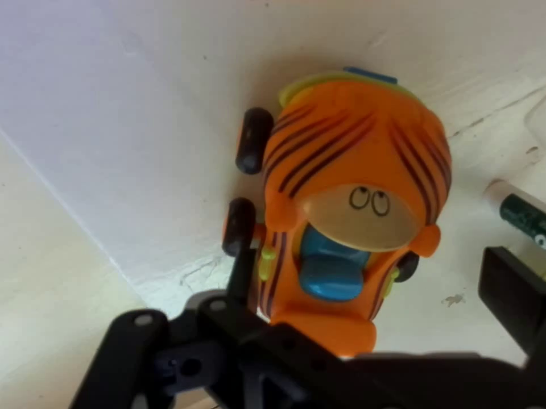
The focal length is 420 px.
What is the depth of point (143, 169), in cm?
20.0
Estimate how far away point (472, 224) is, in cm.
23.4
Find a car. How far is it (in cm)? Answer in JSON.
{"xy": [350, 211], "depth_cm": 15.0}
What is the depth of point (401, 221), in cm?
15.3
